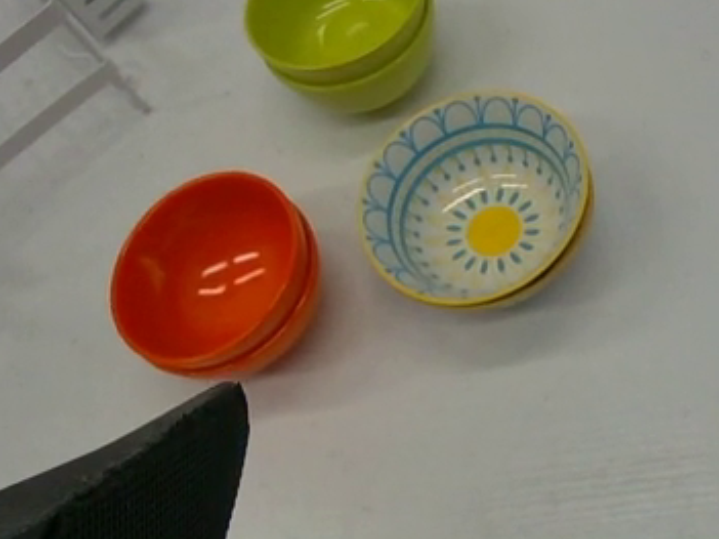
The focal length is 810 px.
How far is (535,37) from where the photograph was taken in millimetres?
520

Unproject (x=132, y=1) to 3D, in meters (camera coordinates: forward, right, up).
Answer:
(0.645, -0.168, 0.202)

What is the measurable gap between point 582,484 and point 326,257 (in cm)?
20.5

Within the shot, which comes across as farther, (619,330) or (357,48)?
(357,48)

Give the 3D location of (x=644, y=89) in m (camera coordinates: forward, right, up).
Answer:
(0.474, 0.173, 0.111)

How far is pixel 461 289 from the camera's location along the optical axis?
425mm

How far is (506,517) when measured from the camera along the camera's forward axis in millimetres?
389

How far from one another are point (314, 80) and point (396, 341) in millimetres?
157

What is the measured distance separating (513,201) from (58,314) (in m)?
0.301

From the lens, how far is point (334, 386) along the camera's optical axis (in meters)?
0.456

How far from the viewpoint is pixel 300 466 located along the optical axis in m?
0.441

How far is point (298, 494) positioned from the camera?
0.434 meters

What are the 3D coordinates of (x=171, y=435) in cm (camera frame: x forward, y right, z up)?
(12.1, -2.7, -2.4)

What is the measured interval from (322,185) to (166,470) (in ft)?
1.361

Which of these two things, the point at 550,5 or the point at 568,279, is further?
the point at 550,5

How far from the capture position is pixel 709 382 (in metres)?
0.383

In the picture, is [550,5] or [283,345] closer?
[283,345]

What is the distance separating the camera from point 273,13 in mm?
519

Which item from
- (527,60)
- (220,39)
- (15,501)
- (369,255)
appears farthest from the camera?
(220,39)

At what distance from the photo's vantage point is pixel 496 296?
1.233 feet

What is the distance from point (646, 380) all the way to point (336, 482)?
0.170m

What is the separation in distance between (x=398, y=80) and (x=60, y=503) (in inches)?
16.52

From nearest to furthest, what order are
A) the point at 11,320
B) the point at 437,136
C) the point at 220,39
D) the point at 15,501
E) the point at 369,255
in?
the point at 15,501 → the point at 369,255 → the point at 437,136 → the point at 11,320 → the point at 220,39
